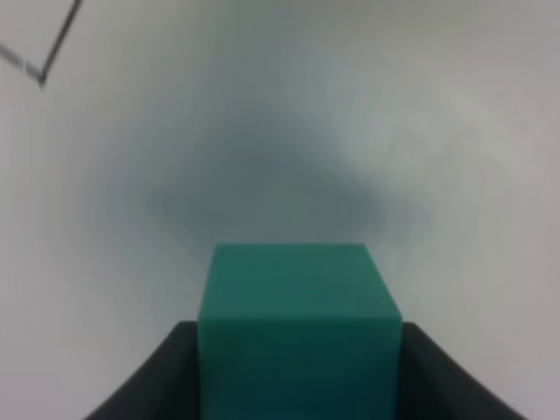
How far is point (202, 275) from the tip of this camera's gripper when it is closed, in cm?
11.7

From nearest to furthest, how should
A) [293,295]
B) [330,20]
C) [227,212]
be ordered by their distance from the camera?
[293,295] < [330,20] < [227,212]

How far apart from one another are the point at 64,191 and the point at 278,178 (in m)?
0.093

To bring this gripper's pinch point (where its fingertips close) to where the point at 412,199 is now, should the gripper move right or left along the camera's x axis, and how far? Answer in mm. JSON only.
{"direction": "right", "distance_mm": 49}

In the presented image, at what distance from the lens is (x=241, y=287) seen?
11.9 centimetres

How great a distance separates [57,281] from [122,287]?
0.097 ft

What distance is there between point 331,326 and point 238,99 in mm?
133

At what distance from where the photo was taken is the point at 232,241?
0.229 meters

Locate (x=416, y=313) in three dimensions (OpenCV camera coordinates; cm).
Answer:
(5.7, 4.3, 23.0)

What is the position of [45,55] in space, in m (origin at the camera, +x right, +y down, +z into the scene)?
(-0.097, -0.064, 0.217)

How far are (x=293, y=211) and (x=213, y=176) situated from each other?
37 mm

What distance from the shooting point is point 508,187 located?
215 millimetres

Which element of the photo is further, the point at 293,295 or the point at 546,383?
the point at 546,383

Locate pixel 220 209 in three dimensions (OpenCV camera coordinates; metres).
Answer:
(-0.028, -0.002, 0.226)

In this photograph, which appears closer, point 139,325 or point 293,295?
point 293,295

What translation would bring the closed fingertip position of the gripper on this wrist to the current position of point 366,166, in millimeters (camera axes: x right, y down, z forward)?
(30, -49, 94)

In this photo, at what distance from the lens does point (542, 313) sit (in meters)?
0.225

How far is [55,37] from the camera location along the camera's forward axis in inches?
8.47

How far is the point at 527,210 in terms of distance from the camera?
0.711 feet

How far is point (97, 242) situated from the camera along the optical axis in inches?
9.24

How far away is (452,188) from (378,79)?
2.11 inches

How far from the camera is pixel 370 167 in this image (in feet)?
0.714

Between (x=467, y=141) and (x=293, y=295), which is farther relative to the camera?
(x=467, y=141)

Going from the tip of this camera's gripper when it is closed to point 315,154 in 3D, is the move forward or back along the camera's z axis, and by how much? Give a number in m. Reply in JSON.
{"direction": "forward", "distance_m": 0.095}

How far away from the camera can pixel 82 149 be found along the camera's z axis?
225mm

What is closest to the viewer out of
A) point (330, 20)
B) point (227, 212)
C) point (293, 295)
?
point (293, 295)

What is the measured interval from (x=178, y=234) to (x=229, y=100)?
6.2 centimetres
